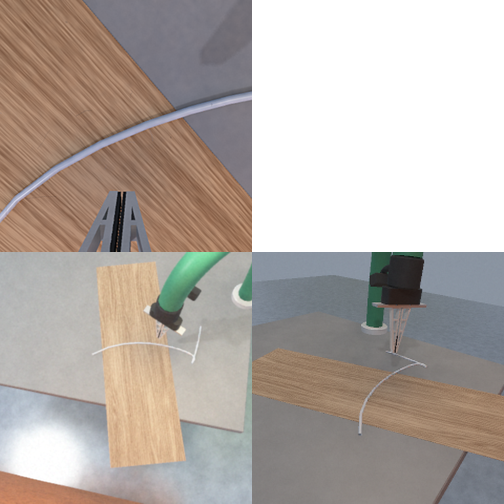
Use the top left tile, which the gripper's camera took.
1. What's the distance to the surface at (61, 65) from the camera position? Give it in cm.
Maybe 19.4 cm.
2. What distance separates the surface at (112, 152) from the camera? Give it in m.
I'd estimate 0.214 m.
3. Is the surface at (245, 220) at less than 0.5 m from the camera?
Yes
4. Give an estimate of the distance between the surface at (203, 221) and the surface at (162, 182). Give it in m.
Estimated: 0.047 m.
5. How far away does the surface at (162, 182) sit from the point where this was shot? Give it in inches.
Estimated at 8.6 in.
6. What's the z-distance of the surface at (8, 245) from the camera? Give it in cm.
I'd estimate 26.1 cm.
